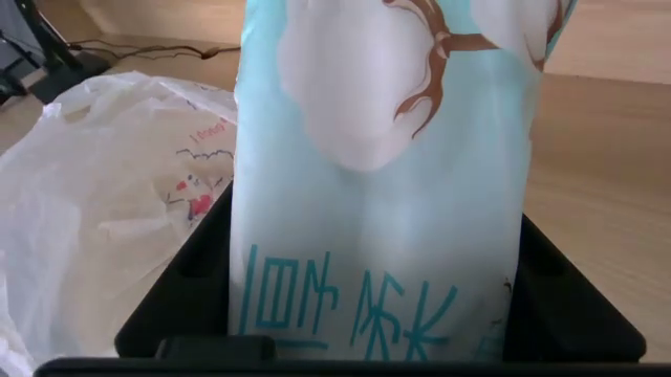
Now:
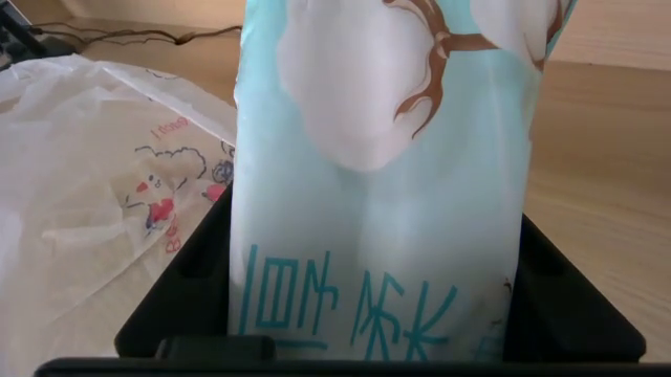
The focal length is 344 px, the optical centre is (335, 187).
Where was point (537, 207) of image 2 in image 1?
[529, 198]
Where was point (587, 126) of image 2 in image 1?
[574, 128]
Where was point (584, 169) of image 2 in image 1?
[570, 165]
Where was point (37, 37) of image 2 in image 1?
[72, 52]
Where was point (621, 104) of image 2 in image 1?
[603, 109]
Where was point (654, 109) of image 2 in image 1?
[632, 113]
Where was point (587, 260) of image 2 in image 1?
[570, 239]
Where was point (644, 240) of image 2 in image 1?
[618, 223]
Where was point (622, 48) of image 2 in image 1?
[603, 61]
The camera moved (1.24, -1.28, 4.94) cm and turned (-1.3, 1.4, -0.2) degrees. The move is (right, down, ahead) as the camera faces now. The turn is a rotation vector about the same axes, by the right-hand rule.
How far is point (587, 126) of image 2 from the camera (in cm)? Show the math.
Same point in image 1: (574, 128)
Lens distortion: small
Without the rotation = (574, 128) rotated by (1.3, -1.4, 0.2) degrees = (563, 122)
Parallax in x = 563 - 587 = -24 px
Pixels from centre = 563 - 335 = 228 px
Depth = (focal length * move right - pixels from centre * move ahead) / parallax = (344 * 1.24 - 228 * 4.94) / (-24) = (426.56 - 1126.32) / (-24) = -699.76 / (-24) = 29.2 cm
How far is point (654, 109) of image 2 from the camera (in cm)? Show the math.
Same point in image 1: (632, 113)
Lens distortion: small
Without the rotation = (632, 113) rotated by (1.3, -1.4, 0.2) degrees = (619, 107)
Parallax in x = 619 - 654 = -35 px
Pixels from centre = 619 - 335 = 284 px
Depth = (focal length * move right - pixels from centre * move ahead) / parallax = (344 * 1.24 - 284 * 4.94) / (-35) = (426.56 - 1402.96) / (-35) = -976.4 / (-35) = 27.9 cm
